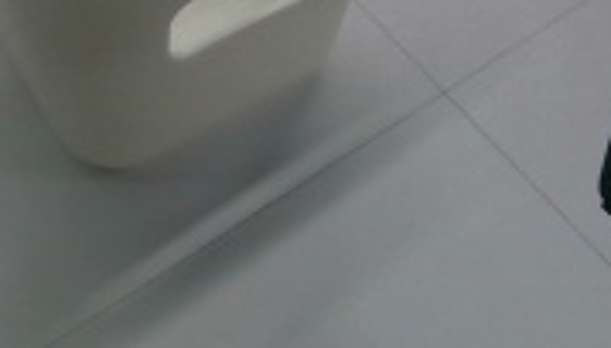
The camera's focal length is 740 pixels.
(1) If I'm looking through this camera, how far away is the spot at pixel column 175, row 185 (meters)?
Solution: 0.203 m
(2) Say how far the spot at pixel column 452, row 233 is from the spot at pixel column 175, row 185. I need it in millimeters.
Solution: 76 mm
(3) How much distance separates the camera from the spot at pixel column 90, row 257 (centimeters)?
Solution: 19.1 cm
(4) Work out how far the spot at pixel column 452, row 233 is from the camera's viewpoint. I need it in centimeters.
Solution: 20.9 cm
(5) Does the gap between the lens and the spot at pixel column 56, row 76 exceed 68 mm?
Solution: Yes
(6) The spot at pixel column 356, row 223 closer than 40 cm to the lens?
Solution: Yes
